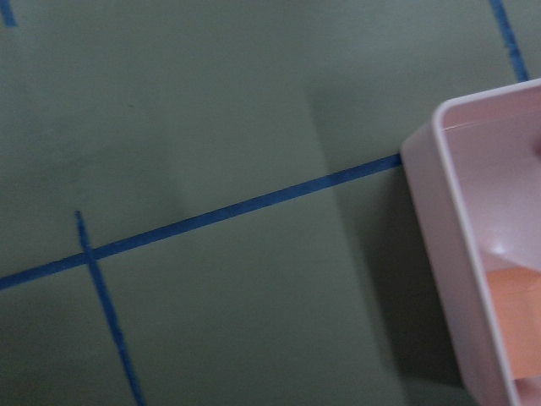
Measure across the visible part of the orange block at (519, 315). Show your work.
Actual span ≈ 8.2 cm
Edge pixels: (512, 268), (530, 376)
Apparent span = √((530 - 512)² + (376 - 268)²) = 109 px
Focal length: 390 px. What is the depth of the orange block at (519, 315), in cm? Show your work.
Depth = focal length × actual span / apparent span = 390 × 8.2 / 109 = 29.3 cm
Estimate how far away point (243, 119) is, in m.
0.34
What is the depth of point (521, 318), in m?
0.28
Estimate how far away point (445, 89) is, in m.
0.33
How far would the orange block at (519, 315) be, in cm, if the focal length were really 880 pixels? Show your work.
Depth = focal length × actual span / apparent span = 880 × 8.2 / 109 = 66.2 cm
